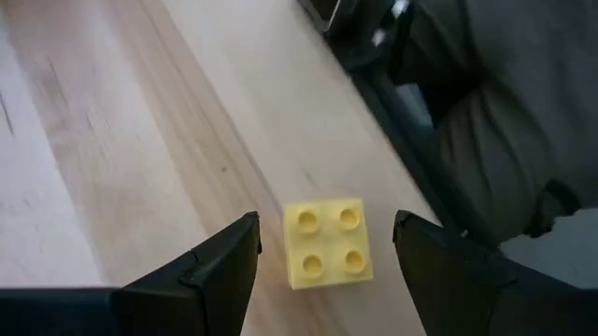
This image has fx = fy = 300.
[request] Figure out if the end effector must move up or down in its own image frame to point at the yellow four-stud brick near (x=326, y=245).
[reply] The gripper should go down.
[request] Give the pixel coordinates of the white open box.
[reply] There isn't a white open box in this view.
